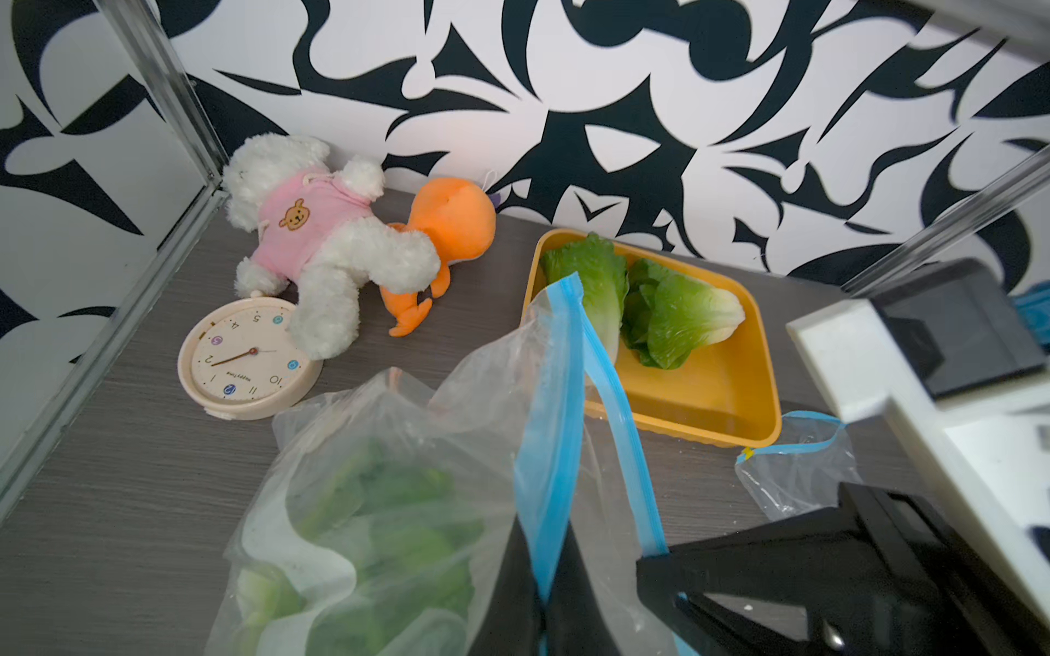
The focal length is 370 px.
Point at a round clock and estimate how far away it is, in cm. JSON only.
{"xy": [246, 372], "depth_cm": 38.0}
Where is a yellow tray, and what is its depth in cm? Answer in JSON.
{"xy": [712, 402], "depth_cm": 53.3}
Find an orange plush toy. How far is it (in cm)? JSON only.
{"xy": [454, 210], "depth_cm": 46.1}
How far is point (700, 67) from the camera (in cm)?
45.6
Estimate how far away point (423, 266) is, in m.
0.400
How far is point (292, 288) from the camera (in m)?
0.455
